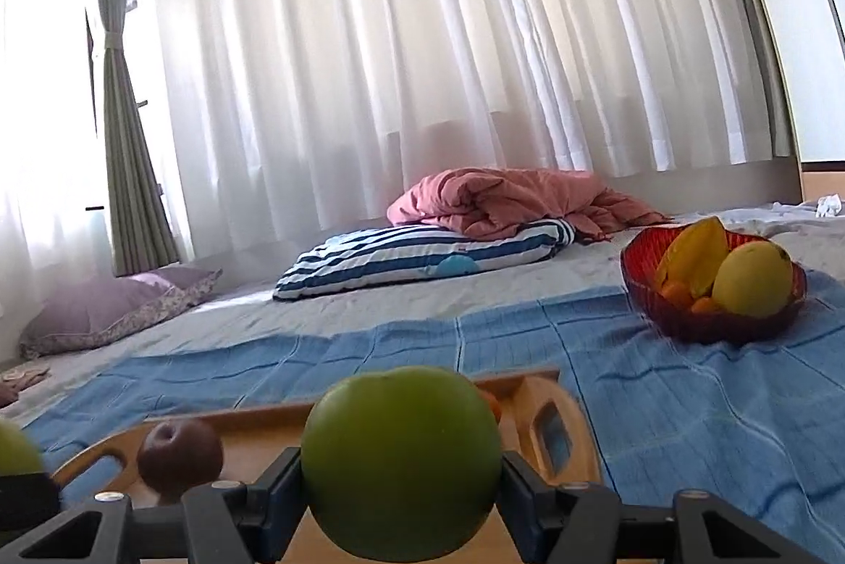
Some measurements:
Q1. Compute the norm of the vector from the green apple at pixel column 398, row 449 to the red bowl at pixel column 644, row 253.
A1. 56.4 centimetres

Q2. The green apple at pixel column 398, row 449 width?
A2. 4.6 centimetres

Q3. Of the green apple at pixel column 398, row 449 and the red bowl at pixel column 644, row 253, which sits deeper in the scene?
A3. the red bowl

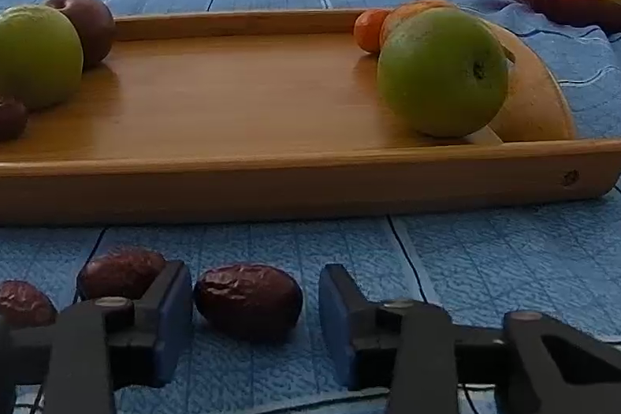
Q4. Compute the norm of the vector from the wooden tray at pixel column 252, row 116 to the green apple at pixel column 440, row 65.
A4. 10.1 centimetres

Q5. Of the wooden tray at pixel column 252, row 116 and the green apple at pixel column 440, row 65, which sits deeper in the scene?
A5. the wooden tray

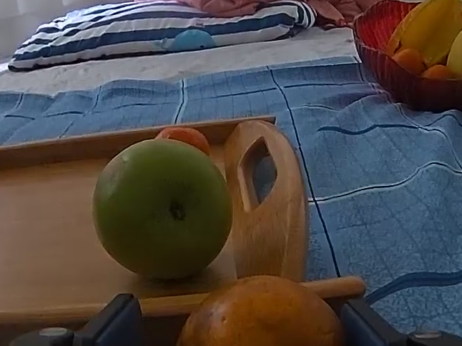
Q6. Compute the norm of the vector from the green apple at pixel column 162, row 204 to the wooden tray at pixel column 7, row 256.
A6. 11.5 centimetres

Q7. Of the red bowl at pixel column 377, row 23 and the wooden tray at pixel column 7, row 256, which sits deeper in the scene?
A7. the red bowl

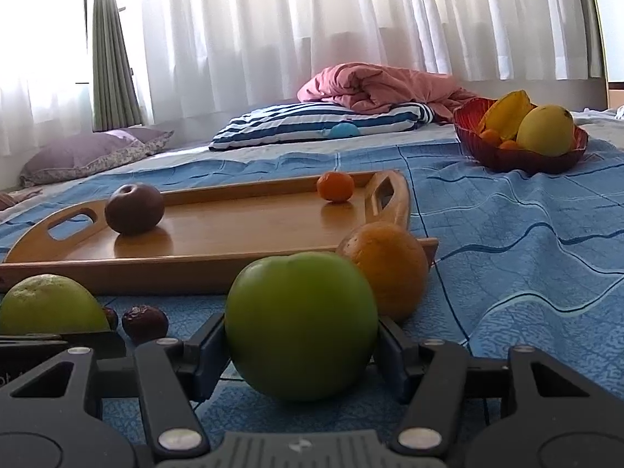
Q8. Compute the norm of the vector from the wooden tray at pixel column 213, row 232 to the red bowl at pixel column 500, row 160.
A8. 39.0 centimetres

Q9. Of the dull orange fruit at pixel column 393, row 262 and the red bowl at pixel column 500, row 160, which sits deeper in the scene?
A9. the red bowl

